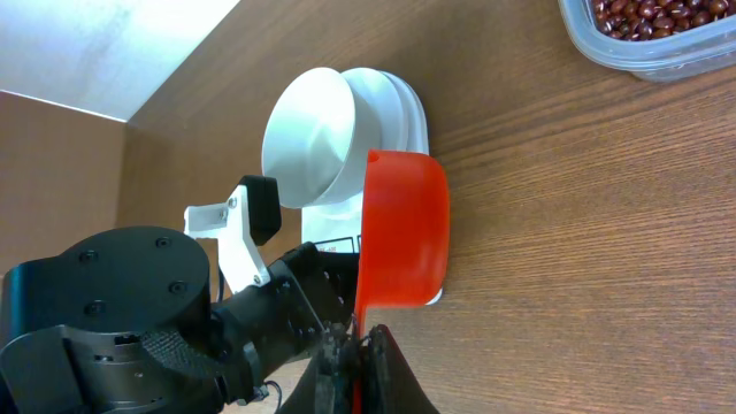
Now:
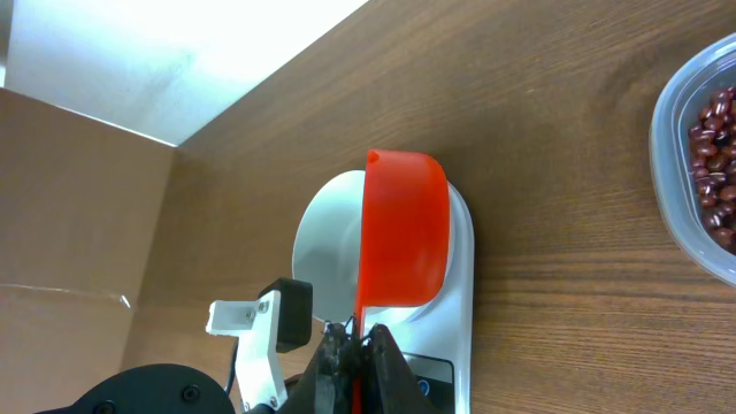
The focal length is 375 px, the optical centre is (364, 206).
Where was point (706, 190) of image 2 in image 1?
[601, 7]
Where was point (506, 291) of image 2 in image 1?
[458, 159]
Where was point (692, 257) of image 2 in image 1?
[591, 53]
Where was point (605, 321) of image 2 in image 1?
[541, 159]
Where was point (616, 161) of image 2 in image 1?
[539, 25]
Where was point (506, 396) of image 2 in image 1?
[467, 245]
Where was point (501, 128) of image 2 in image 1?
[440, 21]
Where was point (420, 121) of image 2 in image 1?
[367, 33]
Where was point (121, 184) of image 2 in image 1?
[73, 164]
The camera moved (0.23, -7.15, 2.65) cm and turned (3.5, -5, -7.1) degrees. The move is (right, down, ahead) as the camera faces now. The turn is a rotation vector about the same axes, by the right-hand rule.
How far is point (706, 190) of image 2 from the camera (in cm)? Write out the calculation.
Match in image 1: (601, 7)
Lens distortion: small
Without the rotation = (601, 7) rotated by (-3.5, 5, 7.1) degrees = (665, 57)
Parallax in y = 57 - 190 = -133 px
Pixels from centre = 57 - 206 = -149 px
Depth = (focal length · move down - pixels from centre · move ahead) / parallax = (375 · (-7.15) - (-149) · 2.65) / (-133) = (-2681.25 - (-394.85)) / (-133) = -2286.4 / (-133) = 17.2 cm
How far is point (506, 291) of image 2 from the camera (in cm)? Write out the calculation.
Match in image 1: (458, 159)
Lens distortion: small
Without the rotation = (458, 159) rotated by (-3.5, 5, 7.1) degrees = (497, 195)
Parallax in y = 195 - 291 = -96 px
Pixels from centre = 195 - 206 = -11 px
Depth = (focal length · move down - pixels from centre · move ahead) / parallax = (375 · (-7.15) - (-11) · 2.65) / (-96) = (-2681.25 - (-29.15)) / (-96) = -2652.1 / (-96) = 27.6 cm
